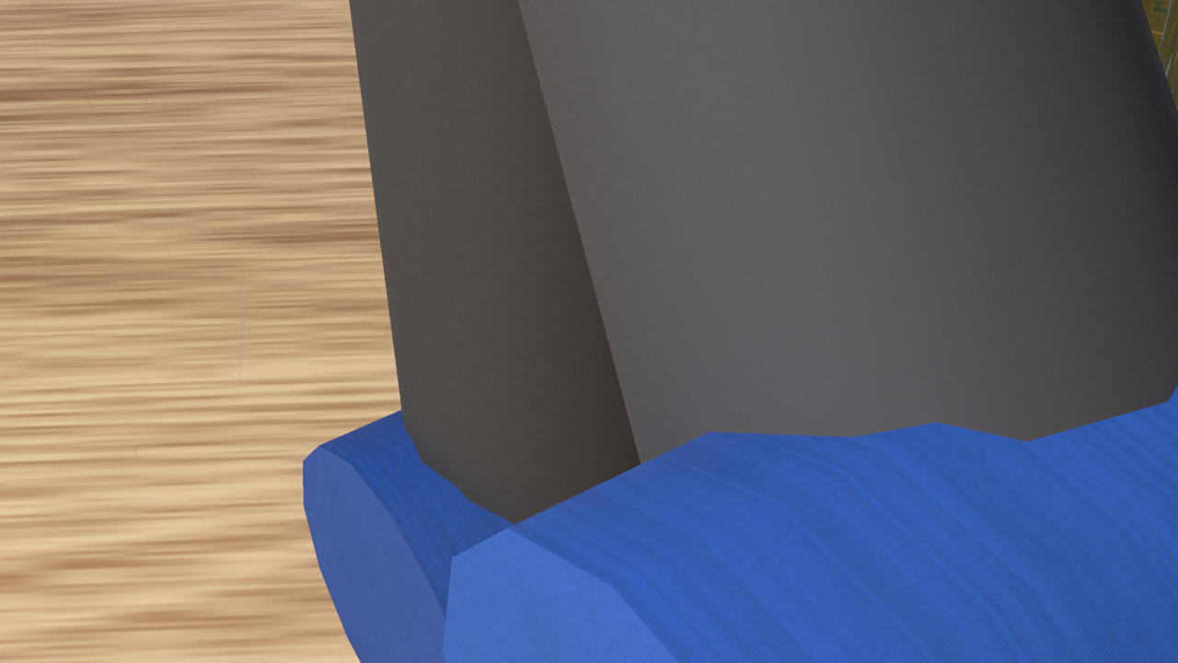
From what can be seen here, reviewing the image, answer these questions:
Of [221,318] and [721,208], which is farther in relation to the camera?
[221,318]

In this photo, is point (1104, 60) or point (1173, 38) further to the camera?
point (1173, 38)

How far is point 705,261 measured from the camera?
0.199m

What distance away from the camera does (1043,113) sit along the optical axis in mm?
193

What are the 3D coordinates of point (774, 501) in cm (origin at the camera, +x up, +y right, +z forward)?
(-1.6, 1.8, 17.8)

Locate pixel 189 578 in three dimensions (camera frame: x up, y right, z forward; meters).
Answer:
(-0.085, -0.138, 0.634)

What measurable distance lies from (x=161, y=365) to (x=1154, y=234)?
56.8 centimetres

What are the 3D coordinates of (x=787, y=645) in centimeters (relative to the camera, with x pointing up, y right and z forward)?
(-2.8, 1.8, 16.4)

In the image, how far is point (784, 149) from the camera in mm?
193

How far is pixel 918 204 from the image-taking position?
189 mm

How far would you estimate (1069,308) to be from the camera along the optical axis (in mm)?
188

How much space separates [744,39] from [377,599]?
11.93 inches

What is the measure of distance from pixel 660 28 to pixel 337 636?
444 millimetres

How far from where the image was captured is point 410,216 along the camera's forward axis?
1.301 ft

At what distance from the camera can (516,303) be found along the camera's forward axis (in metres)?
0.397

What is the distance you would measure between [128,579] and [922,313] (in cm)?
49.3

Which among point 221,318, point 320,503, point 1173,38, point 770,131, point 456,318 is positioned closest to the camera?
point 770,131

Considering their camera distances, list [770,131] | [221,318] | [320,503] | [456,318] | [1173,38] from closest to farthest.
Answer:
[770,131] < [456,318] < [320,503] < [1173,38] < [221,318]

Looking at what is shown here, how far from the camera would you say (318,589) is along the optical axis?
2.066 ft

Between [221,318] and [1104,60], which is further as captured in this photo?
[221,318]

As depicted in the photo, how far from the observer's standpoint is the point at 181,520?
65.4 cm

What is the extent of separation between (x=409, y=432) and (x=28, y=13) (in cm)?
54.5

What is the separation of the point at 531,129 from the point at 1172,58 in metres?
0.427
